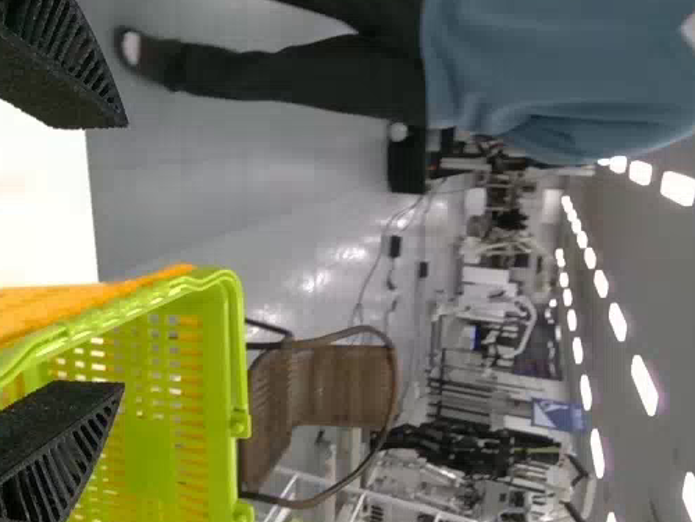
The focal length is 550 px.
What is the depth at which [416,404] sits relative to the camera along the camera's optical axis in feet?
23.22

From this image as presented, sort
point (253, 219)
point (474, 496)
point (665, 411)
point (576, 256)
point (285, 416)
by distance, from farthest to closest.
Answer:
1. point (576, 256)
2. point (665, 411)
3. point (474, 496)
4. point (253, 219)
5. point (285, 416)

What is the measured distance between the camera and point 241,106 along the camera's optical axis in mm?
2192

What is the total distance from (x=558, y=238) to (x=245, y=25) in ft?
23.92

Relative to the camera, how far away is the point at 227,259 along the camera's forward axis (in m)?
2.20

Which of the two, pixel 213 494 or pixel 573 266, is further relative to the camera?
pixel 573 266

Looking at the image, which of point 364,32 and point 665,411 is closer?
point 364,32

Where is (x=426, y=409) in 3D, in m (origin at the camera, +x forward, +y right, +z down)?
(7.745, 1.088, 2.082)

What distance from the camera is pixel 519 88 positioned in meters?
1.23

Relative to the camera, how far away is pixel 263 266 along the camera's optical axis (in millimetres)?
2526

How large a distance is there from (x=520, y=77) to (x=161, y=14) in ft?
3.57

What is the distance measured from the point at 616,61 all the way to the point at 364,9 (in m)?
0.56

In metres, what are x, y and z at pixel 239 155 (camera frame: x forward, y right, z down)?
(2.216, -0.443, -0.434)

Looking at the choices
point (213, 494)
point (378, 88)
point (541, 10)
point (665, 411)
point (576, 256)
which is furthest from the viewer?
point (576, 256)

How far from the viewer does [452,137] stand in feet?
16.56

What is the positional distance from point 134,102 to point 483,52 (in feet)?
3.26

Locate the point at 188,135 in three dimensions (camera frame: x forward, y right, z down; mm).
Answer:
(1859, -553, -435)

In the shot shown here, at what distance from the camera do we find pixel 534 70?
1.21 metres

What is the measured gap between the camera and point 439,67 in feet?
4.15

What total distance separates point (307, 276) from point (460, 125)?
1.80m

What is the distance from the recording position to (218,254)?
2.13 metres

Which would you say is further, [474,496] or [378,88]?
[474,496]

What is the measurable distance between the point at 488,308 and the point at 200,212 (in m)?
6.16
